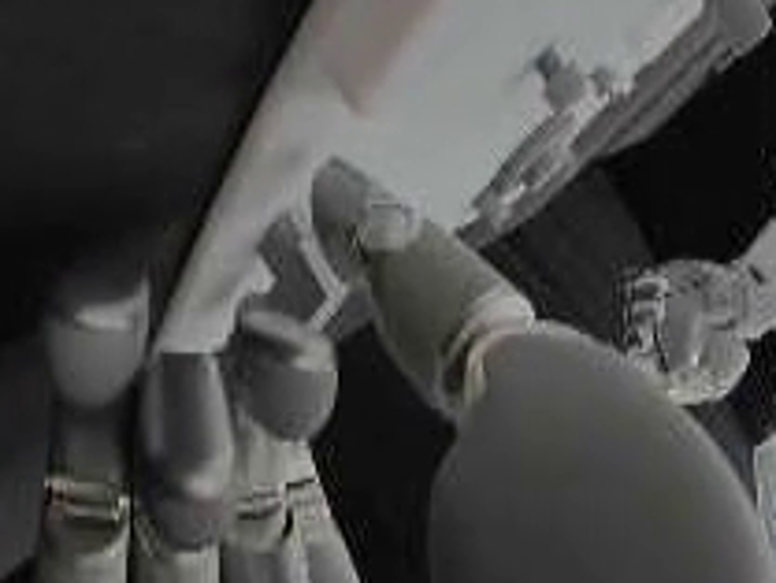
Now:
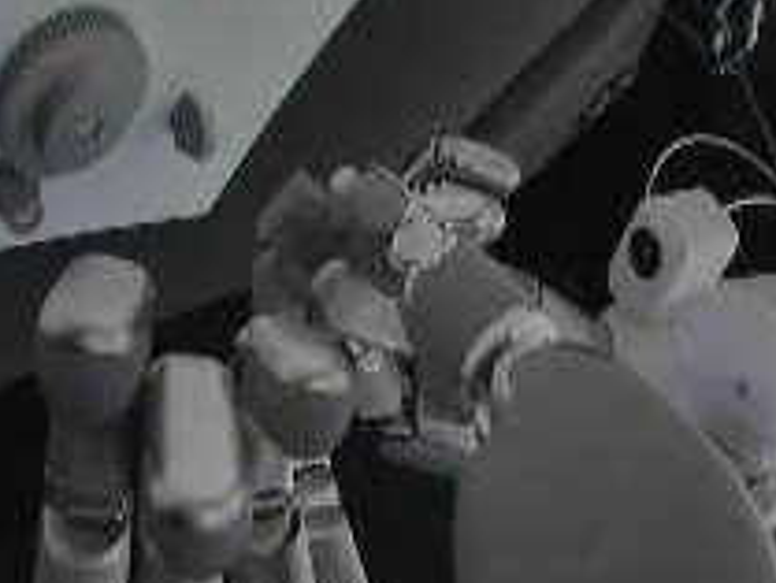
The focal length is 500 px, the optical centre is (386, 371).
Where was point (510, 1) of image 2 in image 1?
[699, 30]
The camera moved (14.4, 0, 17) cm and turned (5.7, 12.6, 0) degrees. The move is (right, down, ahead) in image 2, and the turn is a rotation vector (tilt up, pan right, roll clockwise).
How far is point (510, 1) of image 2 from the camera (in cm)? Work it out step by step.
Match in image 1: (699, 30)
Lens distortion: too large to triangulate
Depth by eye ≈ 41.1 cm
